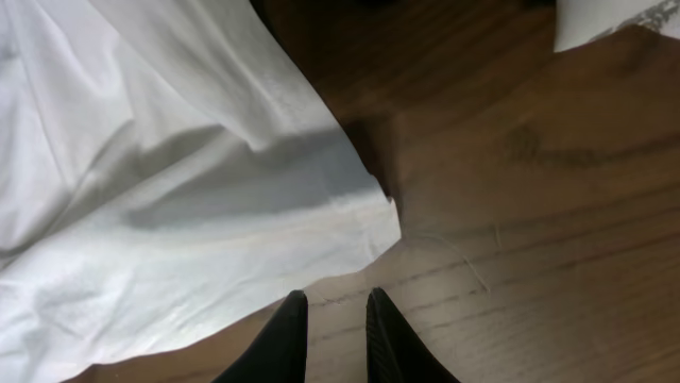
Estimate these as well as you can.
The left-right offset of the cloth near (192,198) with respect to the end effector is 2.5 inches to the left.
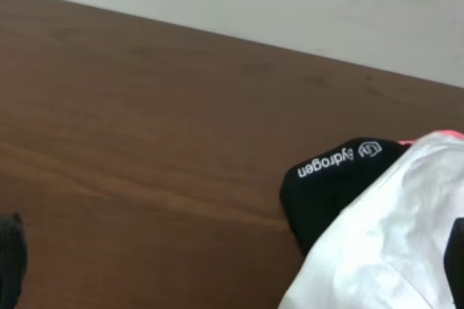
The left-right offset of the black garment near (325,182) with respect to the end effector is 2.7 inches to the right.
